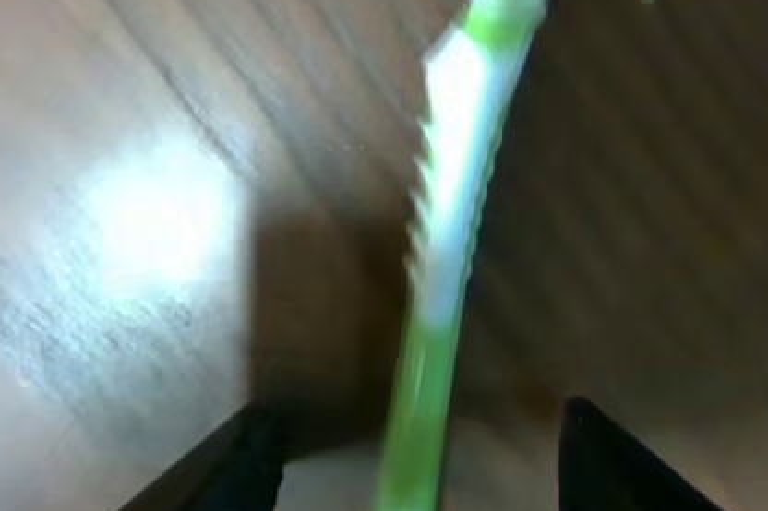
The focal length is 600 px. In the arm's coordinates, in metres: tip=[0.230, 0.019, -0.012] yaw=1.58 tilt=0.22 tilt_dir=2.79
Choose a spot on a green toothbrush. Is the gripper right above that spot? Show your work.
Green toothbrush: pixel (475, 59)
Where the gripper would land: (397, 431)
Error right in the picture ≈ 0.010 m
Error up in the picture ≈ 0.057 m
Picture right, in the arm's axes = (cos(yaw), sin(yaw)) = (cos(1.58), sin(1.58)) = (-0.009, 1.000)
Picture up, in the arm's axes = (-sin(yaw), cos(yaw)) = (-1.000, -0.009)
Move = error right · picture right + error up · picture up = 0.010 · (-0.009, 1.000) + 0.057 · (-1.000, -0.009) = (-0.057, 0.009) m
Target = tip + move = (0.230, 0.019) + (-0.057, 0.009) = (0.173, 0.028) m
Distance to move = √((-0.057)² + 0.009²) = 0.058 m
Lined up (within 0.02 m)? 0.058 ≥ 0.02, so no
